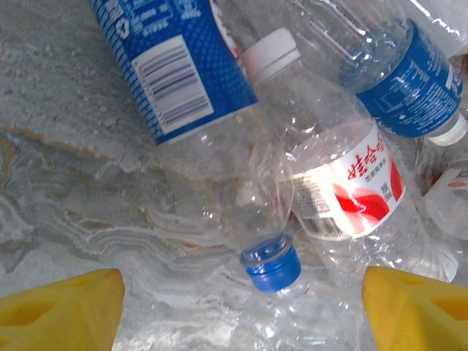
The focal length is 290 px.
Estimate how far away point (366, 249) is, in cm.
17.0
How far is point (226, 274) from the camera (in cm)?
18.5
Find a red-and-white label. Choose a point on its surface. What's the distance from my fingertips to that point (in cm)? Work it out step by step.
Where the fingertips would meet: at (241, 283), depth ≈ 9.3 cm
Red-and-white label: at (346, 197), depth ≈ 15.6 cm
Forward = object depth - fingertip depth = 15.6 - 9.3 = 6.3 cm
Right of the fingertips ≈ 5.8 cm
Down from the fingertips ≈ -2.3 cm
Straight-line distance = √(forward² + right² + down²) = √(6.3² + 5.8² + (-2.3)²) = 8.9 cm
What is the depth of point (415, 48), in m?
0.18
